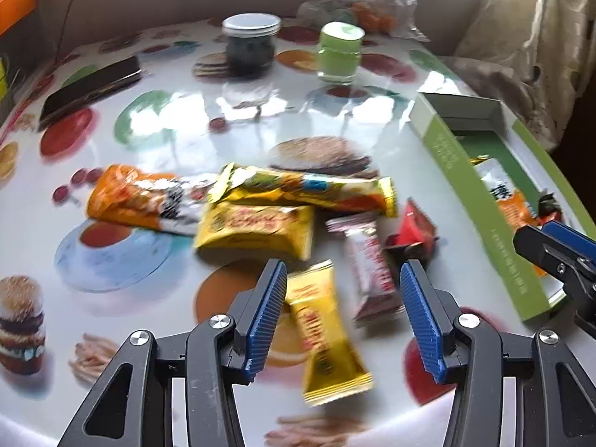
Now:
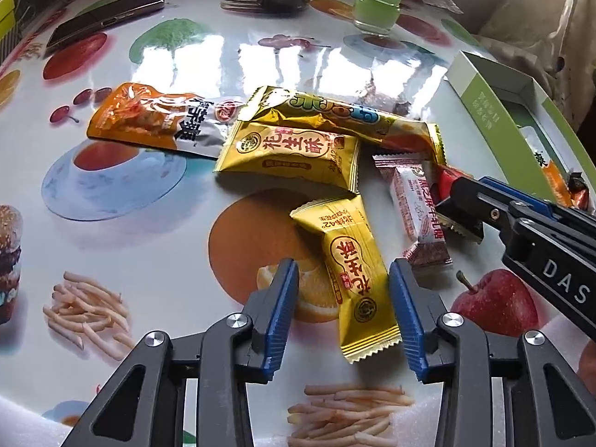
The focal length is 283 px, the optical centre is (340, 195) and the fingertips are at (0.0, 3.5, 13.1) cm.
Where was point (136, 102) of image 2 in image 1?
[125, 186]
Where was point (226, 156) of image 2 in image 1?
[201, 234]
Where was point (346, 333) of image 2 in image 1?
[310, 382]
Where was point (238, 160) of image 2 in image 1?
[210, 239]
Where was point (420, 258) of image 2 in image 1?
[371, 309]
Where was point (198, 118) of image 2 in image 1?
[176, 201]
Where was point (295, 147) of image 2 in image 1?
[254, 225]
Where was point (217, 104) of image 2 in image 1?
[192, 184]
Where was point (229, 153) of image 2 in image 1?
[203, 232]
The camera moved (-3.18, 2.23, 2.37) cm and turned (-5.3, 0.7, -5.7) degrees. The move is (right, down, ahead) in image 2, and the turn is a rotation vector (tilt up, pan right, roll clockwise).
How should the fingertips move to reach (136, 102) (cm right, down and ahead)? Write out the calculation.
Match in image 1: (125, 186)
Lens distortion: too large to triangulate
Depth ≈ 14.5 cm
Right of the camera ≈ -13.6 cm
Down from the camera ≈ -6.2 cm
Offset = (right, down, depth) − fingertips = (-13.6, -6.2, 14.5) − (0.0, 3.5, 13.1) = (-13.6, -9.7, 1.4) cm
If I closed now, would that point be between the fingertips? no
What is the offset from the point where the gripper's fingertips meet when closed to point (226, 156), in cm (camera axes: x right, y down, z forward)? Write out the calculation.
Match in image 1: (201, 234)
Lens distortion: too large to triangulate
Depth ≈ 14.5 cm
Right of the camera ≈ -6.2 cm
Down from the camera ≈ -2.1 cm
Offset = (right, down, depth) − fingertips = (-6.2, -2.1, 14.5) − (0.0, 3.5, 13.1) = (-6.2, -5.6, 1.4) cm
If I closed now, would that point be between the fingertips? no
